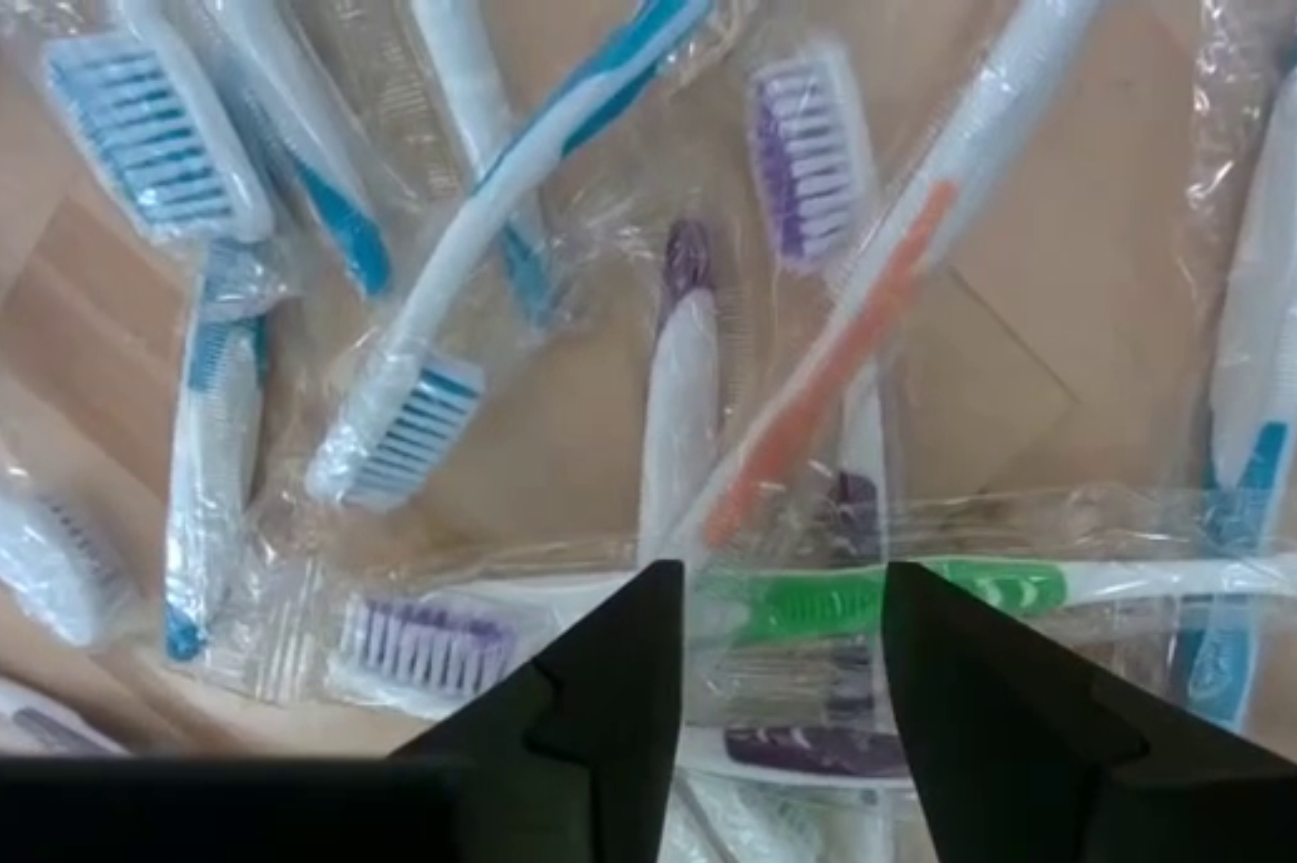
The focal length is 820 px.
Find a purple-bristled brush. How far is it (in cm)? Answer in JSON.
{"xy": [804, 129], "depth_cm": 11.5}
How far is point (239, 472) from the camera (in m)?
0.145
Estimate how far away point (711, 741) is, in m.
0.136
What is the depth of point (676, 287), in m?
0.130
